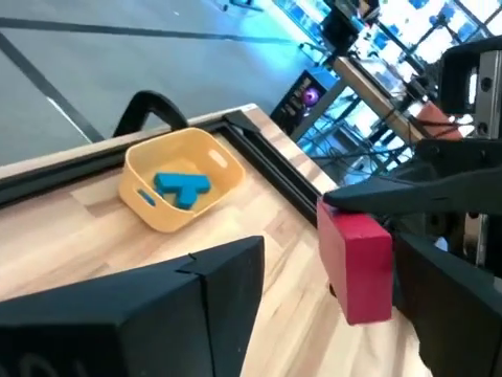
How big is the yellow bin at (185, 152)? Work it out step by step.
True size: about 11.5 cm
Edges: (147, 140), (205, 211)
Apparent size = sqrt((205 - 147)^2 + (211 - 140)^2) = 92 px
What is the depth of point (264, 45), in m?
3.696
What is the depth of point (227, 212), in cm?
49.9
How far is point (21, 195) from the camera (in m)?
0.321
